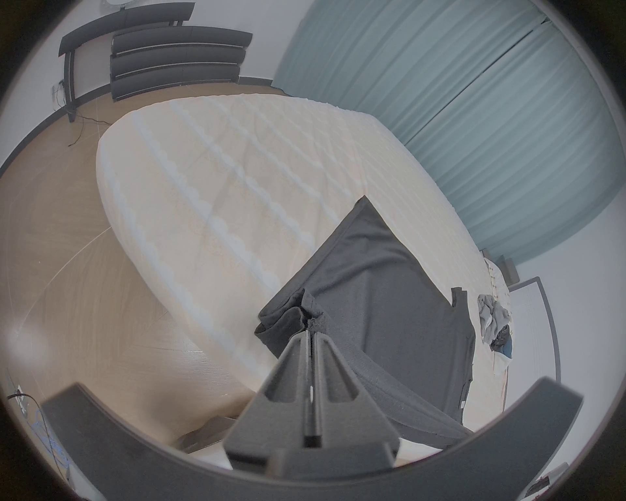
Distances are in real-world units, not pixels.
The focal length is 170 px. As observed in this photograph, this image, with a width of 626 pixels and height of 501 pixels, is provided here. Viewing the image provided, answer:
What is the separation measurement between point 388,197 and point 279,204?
32.0 centimetres

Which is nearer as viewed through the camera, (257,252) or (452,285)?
(257,252)

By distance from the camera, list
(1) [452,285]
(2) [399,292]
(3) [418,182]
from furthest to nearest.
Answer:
(3) [418,182]
(1) [452,285]
(2) [399,292]

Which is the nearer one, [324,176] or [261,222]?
[261,222]

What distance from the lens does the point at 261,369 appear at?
0.151 m

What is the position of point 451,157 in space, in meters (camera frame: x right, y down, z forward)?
(1.154, -0.775, 1.031)

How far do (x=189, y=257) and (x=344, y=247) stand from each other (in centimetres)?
19.9

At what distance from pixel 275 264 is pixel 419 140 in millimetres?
1633

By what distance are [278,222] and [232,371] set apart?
183 millimetres

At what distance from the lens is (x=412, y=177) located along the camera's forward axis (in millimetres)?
671

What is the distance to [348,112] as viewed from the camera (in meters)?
0.699

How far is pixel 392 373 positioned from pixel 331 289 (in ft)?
0.525

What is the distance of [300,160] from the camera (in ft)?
0.986

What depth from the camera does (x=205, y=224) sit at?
16.7 cm

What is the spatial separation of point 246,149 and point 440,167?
1.587 metres

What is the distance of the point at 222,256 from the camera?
0.165 metres

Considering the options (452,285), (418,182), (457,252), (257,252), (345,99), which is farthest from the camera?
(345,99)

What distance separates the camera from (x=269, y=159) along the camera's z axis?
0.853 ft

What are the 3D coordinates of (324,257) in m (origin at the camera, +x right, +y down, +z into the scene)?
(0.016, 0.009, 0.225)

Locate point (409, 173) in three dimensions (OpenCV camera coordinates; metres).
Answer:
(0.448, -0.359, 0.672)

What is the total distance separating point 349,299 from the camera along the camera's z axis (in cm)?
21.4

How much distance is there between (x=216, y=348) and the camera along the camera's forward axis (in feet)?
0.469

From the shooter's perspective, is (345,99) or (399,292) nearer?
(399,292)
